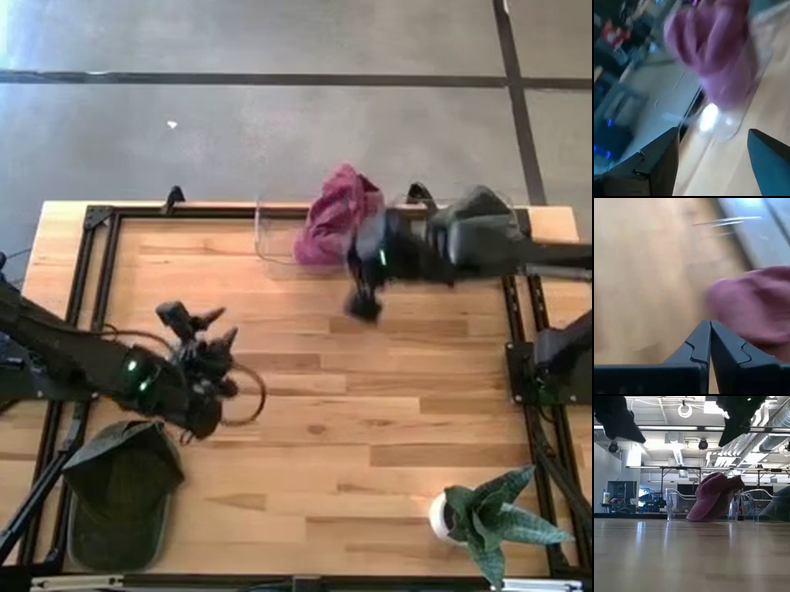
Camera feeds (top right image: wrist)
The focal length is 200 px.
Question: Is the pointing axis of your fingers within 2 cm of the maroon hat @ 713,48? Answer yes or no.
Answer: no

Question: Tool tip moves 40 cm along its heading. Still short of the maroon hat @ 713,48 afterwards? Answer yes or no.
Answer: no

